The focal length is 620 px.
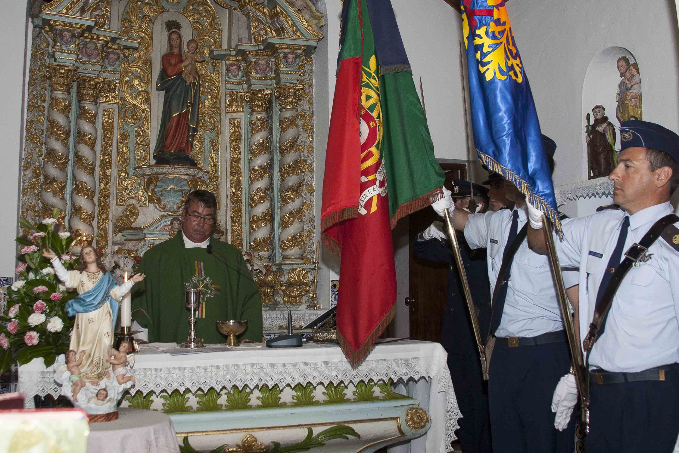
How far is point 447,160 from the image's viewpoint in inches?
250

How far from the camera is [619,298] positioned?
2426 mm

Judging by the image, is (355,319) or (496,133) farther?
(355,319)

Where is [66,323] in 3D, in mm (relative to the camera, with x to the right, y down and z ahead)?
(-1291, 461, 2928)

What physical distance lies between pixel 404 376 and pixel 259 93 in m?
4.07

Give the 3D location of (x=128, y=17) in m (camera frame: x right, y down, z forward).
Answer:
(-2.22, -2.20, 6.50)

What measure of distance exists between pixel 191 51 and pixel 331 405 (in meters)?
4.63

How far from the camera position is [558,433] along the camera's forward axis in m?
2.89

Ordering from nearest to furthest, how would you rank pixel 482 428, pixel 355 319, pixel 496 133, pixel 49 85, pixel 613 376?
pixel 613 376 < pixel 496 133 < pixel 355 319 < pixel 482 428 < pixel 49 85

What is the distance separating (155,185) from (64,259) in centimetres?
360

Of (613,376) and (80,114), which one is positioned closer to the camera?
(613,376)

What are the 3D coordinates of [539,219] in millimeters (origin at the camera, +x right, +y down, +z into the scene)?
(891, -33, 2750)

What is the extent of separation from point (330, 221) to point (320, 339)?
793 mm

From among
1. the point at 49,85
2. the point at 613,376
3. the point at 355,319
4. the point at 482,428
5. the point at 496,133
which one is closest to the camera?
the point at 613,376

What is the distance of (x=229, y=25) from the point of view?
6871 millimetres

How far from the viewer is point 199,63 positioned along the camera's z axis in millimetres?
6766

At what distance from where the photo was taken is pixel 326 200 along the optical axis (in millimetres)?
3406

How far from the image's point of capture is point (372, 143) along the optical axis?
11.4 ft

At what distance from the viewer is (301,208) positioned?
6367mm

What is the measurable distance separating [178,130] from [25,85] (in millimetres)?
1515

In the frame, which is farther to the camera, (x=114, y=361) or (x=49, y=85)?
(x=49, y=85)

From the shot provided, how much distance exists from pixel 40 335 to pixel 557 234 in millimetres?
2440

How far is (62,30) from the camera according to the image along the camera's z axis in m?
5.70
